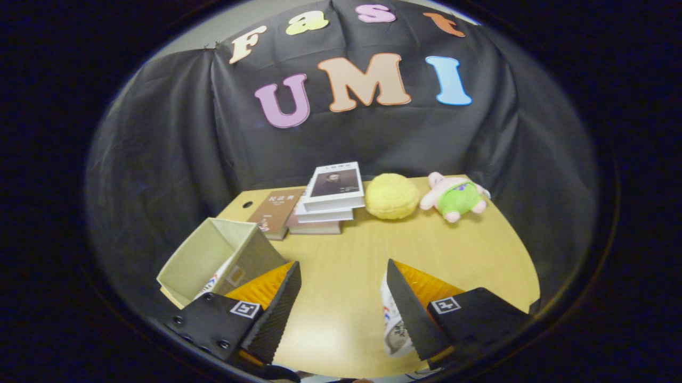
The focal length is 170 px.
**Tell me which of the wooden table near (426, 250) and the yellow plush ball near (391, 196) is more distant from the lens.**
The yellow plush ball

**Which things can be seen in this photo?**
A table with books, a storage box, a round plush and a plush animal, plus gripper jaws and a black curtain with colourful letters.

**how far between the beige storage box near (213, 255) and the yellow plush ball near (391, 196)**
About 55.3 cm

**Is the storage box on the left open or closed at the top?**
The storage box is open at the top.

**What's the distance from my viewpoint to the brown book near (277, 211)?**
About 60.2 cm

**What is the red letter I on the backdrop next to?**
The letter I is blue, not red; it's next to the M.

